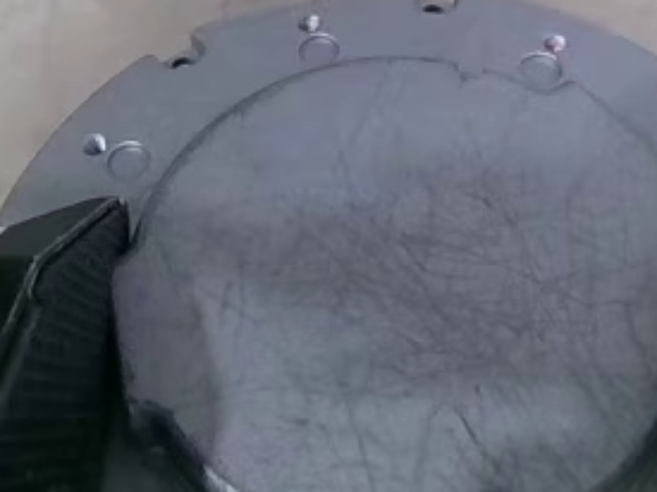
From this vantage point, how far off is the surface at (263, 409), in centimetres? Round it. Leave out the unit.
9

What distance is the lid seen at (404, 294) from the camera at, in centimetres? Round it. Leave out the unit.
10

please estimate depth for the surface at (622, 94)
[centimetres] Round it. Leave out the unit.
11

